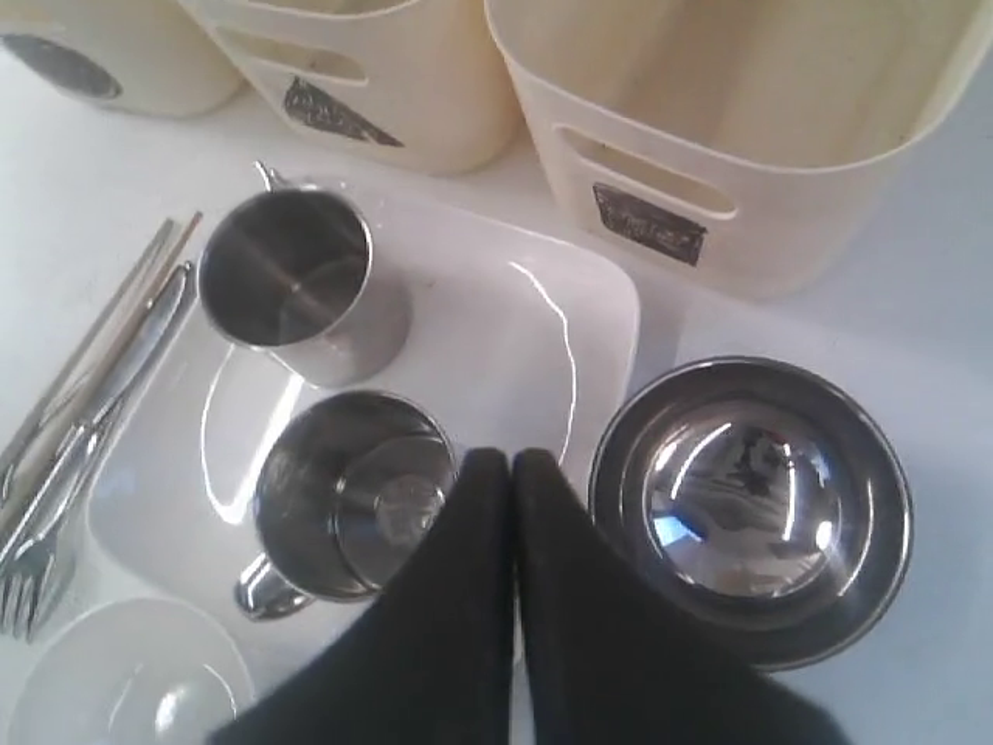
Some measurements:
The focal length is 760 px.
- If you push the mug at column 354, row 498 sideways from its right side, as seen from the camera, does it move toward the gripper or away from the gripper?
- away from the gripper
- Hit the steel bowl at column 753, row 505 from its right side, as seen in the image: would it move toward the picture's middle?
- yes
